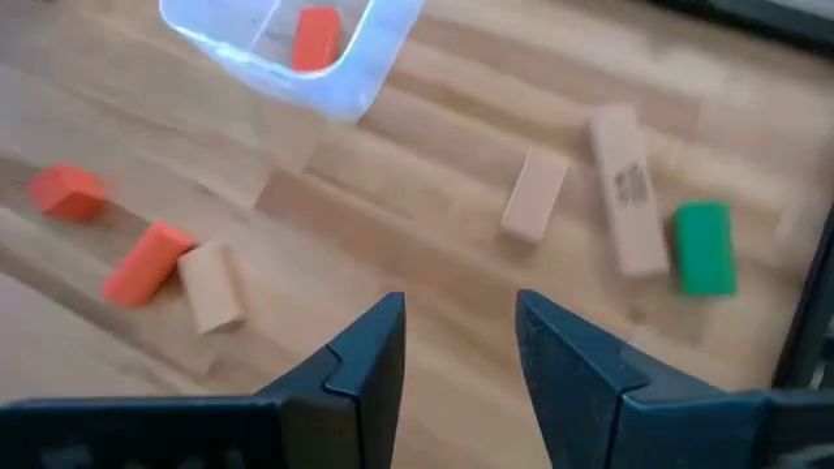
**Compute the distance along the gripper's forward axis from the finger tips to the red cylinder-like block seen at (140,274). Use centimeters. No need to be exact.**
Approximately 18 centimeters.

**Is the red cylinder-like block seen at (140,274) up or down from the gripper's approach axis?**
Down.

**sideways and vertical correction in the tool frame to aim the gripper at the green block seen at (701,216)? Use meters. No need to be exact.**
0.17 meters right, 0.03 meters down.

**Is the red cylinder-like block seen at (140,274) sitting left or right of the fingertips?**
Left.

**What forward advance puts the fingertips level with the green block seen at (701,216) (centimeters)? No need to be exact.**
Approximately 17 centimeters.

